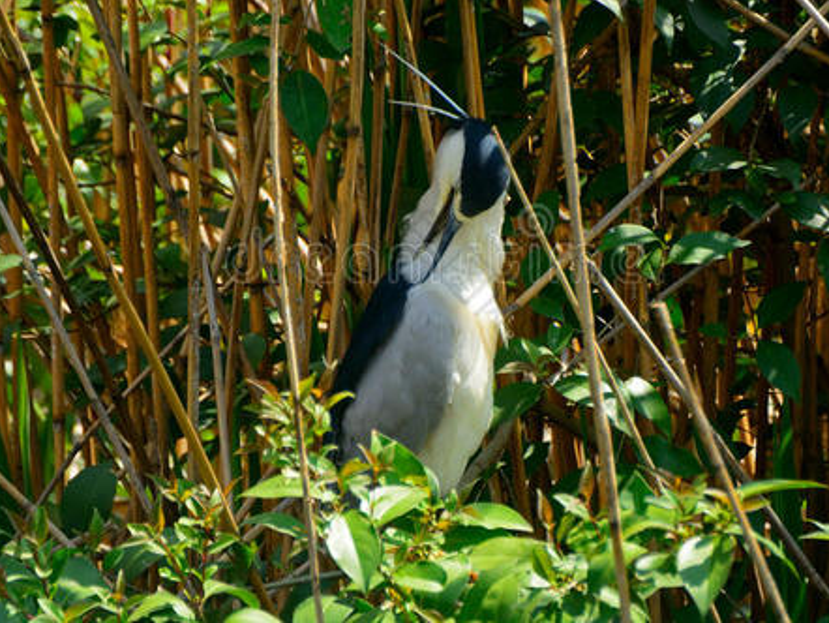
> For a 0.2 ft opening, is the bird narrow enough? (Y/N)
N
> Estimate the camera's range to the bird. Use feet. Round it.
7 ft
